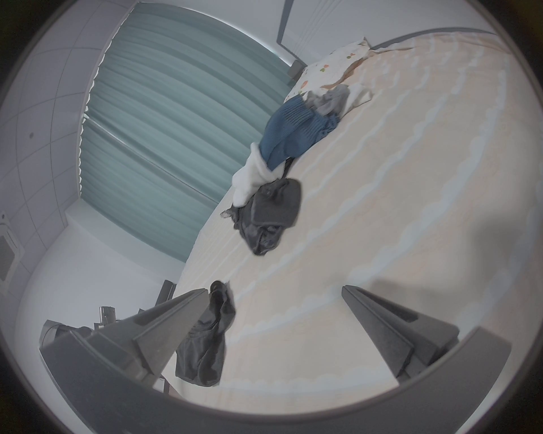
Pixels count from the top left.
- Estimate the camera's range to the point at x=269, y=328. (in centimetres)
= 15.8
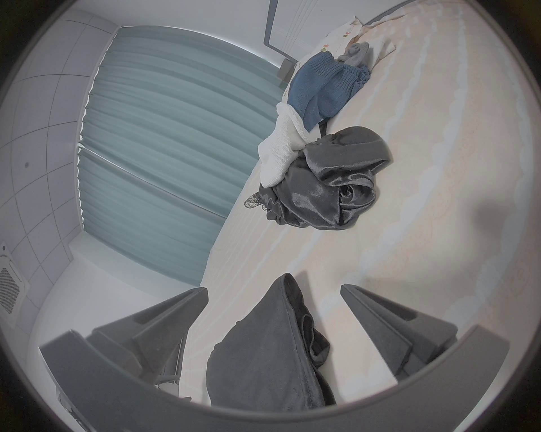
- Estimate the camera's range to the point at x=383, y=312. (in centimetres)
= 5.0
